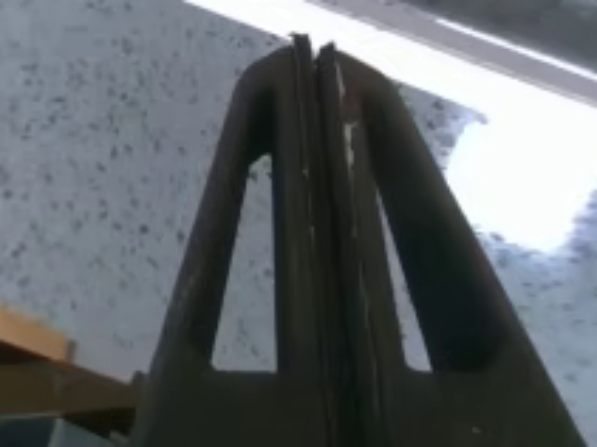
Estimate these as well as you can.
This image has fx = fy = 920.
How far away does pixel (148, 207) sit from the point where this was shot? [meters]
0.286 meters
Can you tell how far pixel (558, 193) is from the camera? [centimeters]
24.8 centimeters
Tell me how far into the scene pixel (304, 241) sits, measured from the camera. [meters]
0.090 meters
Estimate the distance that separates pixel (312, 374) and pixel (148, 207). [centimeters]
21.2 centimeters
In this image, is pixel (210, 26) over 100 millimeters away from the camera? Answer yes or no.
yes
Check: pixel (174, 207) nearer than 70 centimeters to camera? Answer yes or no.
yes
